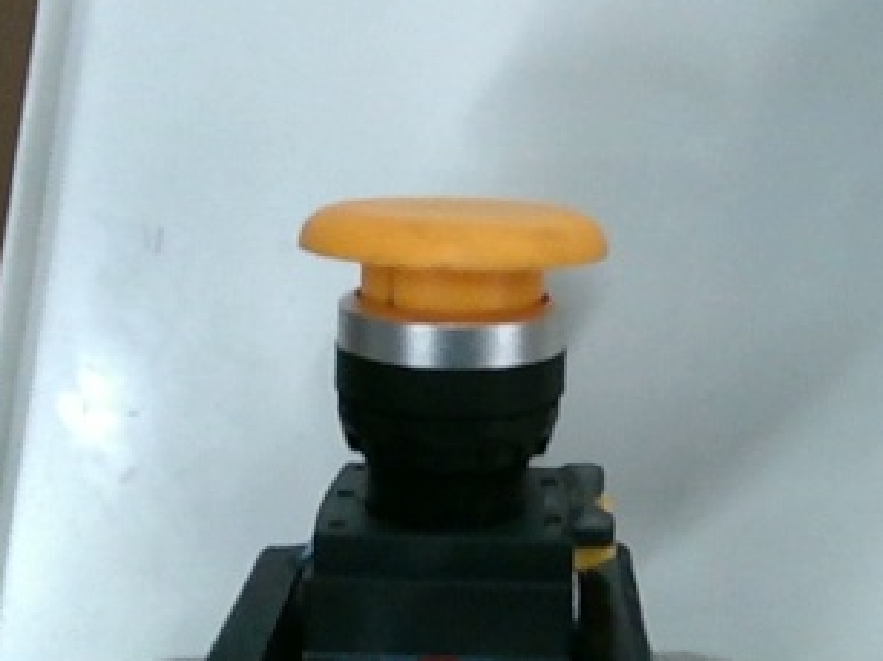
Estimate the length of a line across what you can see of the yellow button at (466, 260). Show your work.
Physical span ≈ 3.2 cm
Edge pixels: (346, 260), (596, 260)
Span in the image = 596 - 346 = 250 px
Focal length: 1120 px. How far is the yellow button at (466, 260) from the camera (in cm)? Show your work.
Depth = focal length · physical span / span in the image = 1120 · 3.2 / 250 = 14.3 cm
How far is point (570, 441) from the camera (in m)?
0.206
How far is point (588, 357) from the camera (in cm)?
20.3
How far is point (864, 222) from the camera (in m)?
0.200
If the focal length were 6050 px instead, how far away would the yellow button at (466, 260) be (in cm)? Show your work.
Depth = focal length · physical span / span in the image = 6050 · 3.2 / 250 = 77.4 cm
